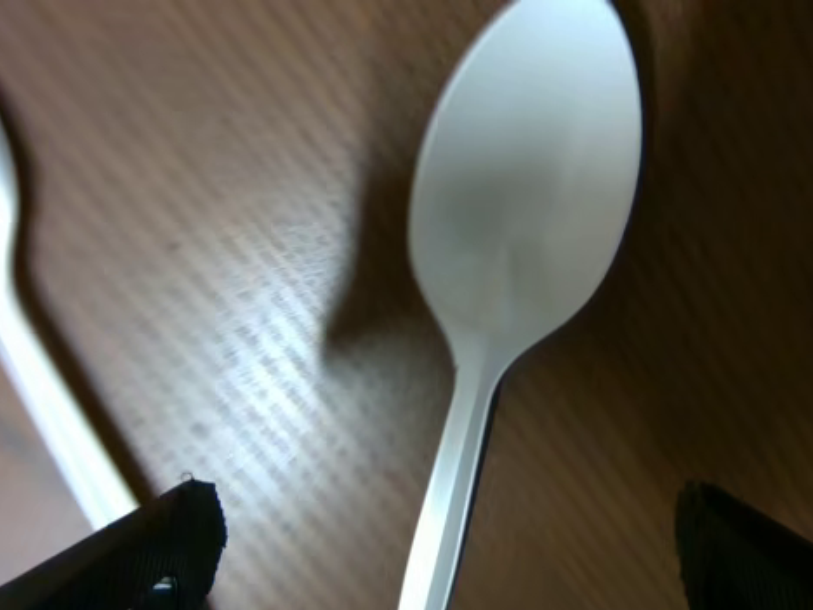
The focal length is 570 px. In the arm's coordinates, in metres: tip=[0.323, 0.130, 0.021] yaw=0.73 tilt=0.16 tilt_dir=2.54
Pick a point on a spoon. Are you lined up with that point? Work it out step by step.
Spoon: at (532, 146)
Where the gripper would land: (444, 423)
Offset right in the picture ≈ 0.015 m
Offset up in the picture ≈ 0.059 m
Picture right, in the arm's axes = (cos(yaw), sin(yaw)) = (cos(0.73), sin(0.73)) = (0.745, 0.667)
Picture up, in the arm's axes = (-sin(yaw), cos(yaw)) = (-0.667, 0.745)
Move = offset right * picture right + offset up * picture up = 0.015 * (0.745, 0.667) + 0.059 * (-0.667, 0.745) = (-0.028, 0.054) m
New position = tip + move = (0.323, 0.130) + (-0.028, 0.054) = (0.295, 0.184) m
Length of the move = sqrt((-0.028)^2 + 0.054^2) = 0.061 m
Lined up (within 0.02 m)? 0.061 >= 0.02, so no
